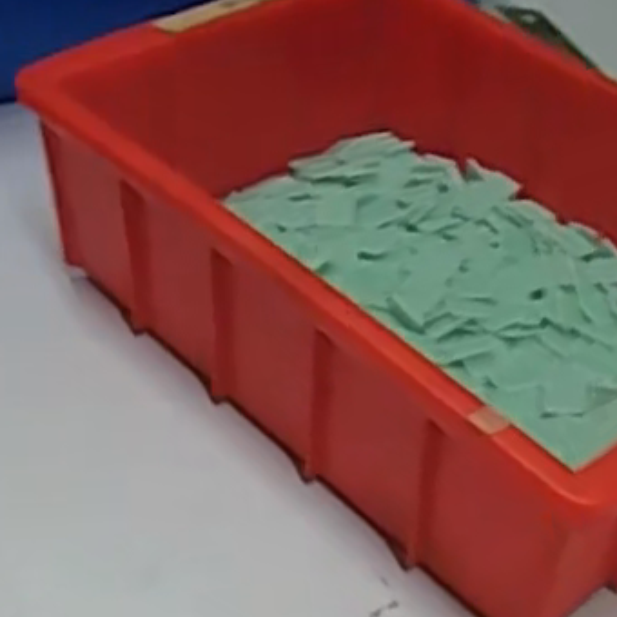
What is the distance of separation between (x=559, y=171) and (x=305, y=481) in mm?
125

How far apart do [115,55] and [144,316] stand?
0.07 metres

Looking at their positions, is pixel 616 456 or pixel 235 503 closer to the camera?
pixel 616 456

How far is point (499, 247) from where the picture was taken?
343 mm

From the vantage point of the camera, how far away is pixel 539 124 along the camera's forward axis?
0.34 metres

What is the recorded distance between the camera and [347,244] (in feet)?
1.12

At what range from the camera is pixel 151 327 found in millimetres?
328

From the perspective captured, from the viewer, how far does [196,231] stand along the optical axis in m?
0.27

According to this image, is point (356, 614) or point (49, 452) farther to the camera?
point (49, 452)

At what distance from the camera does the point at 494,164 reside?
36.7cm

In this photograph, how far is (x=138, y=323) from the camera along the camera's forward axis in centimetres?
33.5

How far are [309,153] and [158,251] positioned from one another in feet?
0.34

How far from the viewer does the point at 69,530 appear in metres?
0.28

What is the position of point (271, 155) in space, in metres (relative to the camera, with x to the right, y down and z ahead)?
(-0.012, -0.049, 0.383)

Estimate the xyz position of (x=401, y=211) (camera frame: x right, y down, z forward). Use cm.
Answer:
(2.8, -2.9, 35.4)

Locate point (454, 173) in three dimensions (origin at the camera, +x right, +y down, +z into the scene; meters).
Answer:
(0.046, -0.043, 0.371)

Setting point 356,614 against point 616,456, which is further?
point 356,614

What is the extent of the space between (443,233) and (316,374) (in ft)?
0.33

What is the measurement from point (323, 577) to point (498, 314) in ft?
0.31

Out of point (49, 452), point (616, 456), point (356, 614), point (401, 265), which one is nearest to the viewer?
point (616, 456)

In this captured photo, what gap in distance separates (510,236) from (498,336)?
0.135ft

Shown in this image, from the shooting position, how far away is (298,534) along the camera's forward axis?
0.28 metres

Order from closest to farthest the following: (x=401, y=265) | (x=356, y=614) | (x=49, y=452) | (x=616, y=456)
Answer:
(x=616, y=456) → (x=356, y=614) → (x=49, y=452) → (x=401, y=265)
